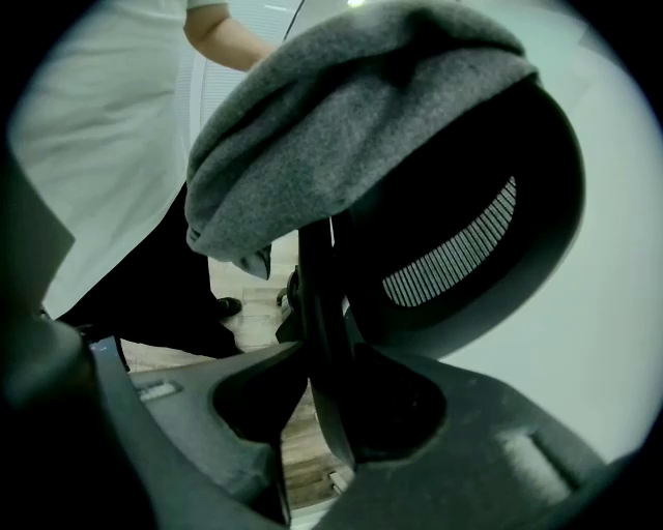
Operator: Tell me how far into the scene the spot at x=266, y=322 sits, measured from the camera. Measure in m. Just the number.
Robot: 1.061
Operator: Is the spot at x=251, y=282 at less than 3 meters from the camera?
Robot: yes
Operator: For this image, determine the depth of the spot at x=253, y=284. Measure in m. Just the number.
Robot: 1.174
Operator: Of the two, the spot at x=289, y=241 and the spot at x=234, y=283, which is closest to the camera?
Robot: spot at x=234, y=283
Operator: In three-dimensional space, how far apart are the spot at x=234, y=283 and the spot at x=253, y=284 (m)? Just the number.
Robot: 0.149
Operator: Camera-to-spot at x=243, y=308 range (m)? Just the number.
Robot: 1.045
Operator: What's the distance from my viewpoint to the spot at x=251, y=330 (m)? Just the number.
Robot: 0.989
